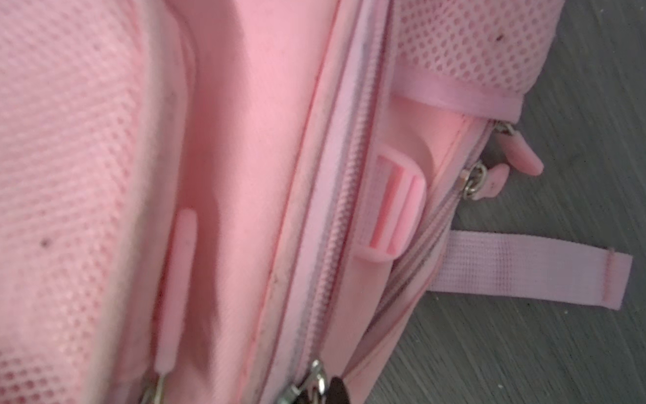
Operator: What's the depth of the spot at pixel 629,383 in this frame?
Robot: Measured from the camera, the spot at pixel 629,383 is 6.8 in away.
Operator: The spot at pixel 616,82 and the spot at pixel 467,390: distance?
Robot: distance from the spot at pixel 616,82 to the spot at pixel 467,390 is roughly 5.8 in
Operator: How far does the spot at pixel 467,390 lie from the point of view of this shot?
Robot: The spot at pixel 467,390 lies at roughly 6.2 in from the camera.
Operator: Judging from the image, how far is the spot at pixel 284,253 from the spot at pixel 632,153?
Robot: The distance separating the spot at pixel 284,253 and the spot at pixel 632,153 is roughly 6.9 in.
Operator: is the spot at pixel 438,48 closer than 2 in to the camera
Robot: no
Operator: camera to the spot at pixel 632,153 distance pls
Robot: Measured from the camera, the spot at pixel 632,153 is 6.1 in away.
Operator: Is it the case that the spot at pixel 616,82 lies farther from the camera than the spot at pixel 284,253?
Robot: yes
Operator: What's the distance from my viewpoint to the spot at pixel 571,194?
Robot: The z-distance from the camera to the spot at pixel 571,194 is 6.0 in.
